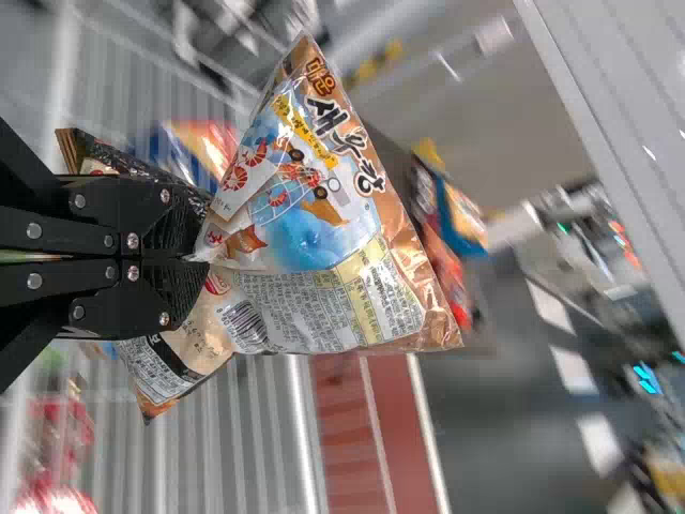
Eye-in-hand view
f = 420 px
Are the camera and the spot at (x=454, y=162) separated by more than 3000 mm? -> No.
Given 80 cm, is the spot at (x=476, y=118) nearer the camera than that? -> No.
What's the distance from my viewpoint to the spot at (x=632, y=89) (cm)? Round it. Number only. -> 31
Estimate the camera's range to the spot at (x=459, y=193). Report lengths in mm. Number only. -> 1503
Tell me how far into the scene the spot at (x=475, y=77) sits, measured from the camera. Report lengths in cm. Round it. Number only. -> 163
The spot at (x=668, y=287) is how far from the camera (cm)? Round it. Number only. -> 27
